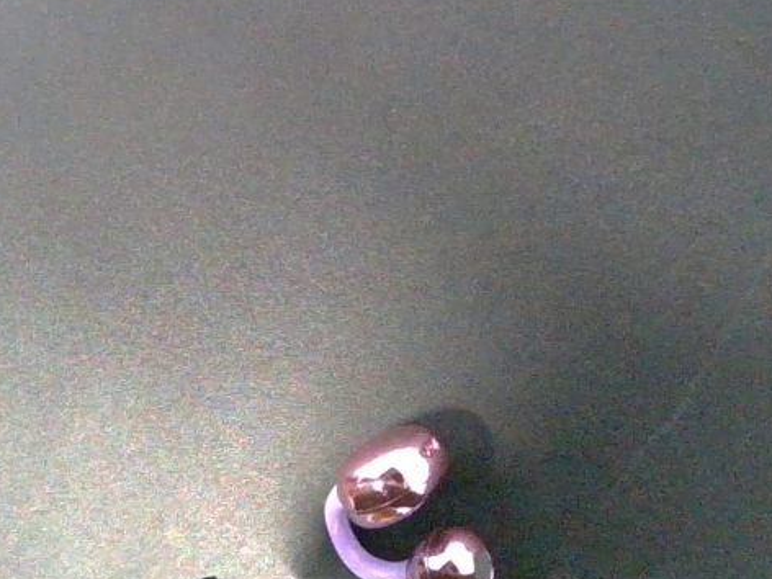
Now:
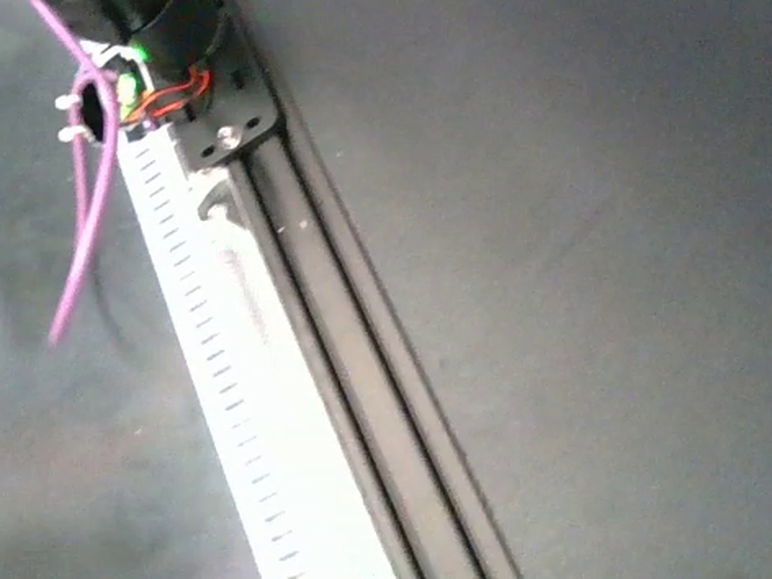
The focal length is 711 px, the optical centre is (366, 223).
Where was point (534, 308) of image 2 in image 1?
out of view
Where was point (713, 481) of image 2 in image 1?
out of view
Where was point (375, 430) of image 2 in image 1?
out of view
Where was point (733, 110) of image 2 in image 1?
[425, 184]
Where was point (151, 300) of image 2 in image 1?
out of view
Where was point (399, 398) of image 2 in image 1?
out of view
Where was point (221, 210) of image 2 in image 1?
out of view
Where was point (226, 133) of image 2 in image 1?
out of view
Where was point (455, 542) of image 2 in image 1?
out of view
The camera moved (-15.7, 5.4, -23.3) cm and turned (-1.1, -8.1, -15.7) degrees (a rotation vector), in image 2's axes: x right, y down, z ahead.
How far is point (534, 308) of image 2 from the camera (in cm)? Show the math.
Match in image 1: out of view, so can't triangulate
Depth by eye ≈ 37.1 cm
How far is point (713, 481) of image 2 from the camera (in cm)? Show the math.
Match in image 1: out of view, so can't triangulate
Depth by eye ≈ 32.3 cm
